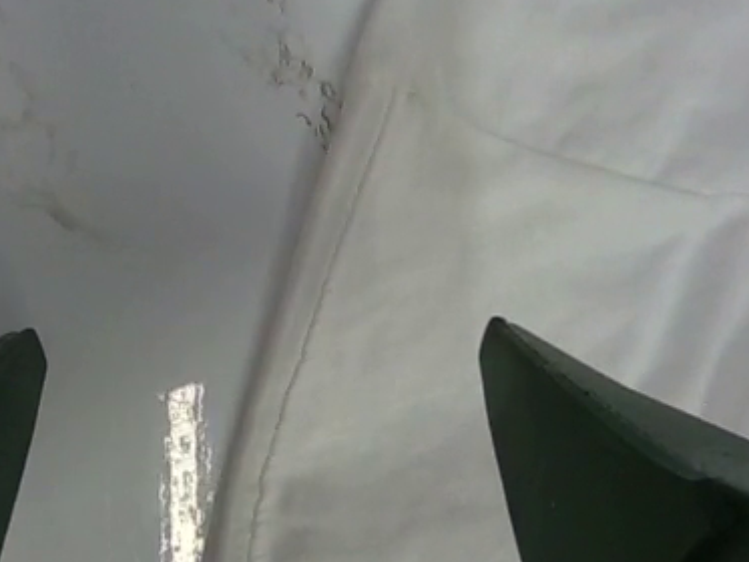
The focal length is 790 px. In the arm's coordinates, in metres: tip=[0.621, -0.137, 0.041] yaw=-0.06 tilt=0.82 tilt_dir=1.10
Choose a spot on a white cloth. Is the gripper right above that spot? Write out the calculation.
White cloth: pixel (615, 143)
Going straight down, the gripper lands at: (218, 323)
Error right in the image ≈ 0.108 m
Error up in the image ≈ 0.037 m
Image right, in the arm's axes = (cos(yaw), sin(yaw)) = (cos(-0.06), sin(-0.06)) = (0.998, -0.060)
Image up, in the arm's axes = (-sin(yaw), cos(yaw)) = (0.060, 0.998)
Move = error right · image right + error up · image up = 0.108 · (0.998, -0.060) + 0.037 · (0.060, 0.998) = (0.110, 0.030) m
Target = tip + move = (0.621, -0.137) + (0.110, 0.030) = (0.731, -0.107) m
Length of the move = √(0.110² + 0.030²) = 0.114 m
Lined up (within 0.02 m)? 0.114 ≥ 0.02, so no
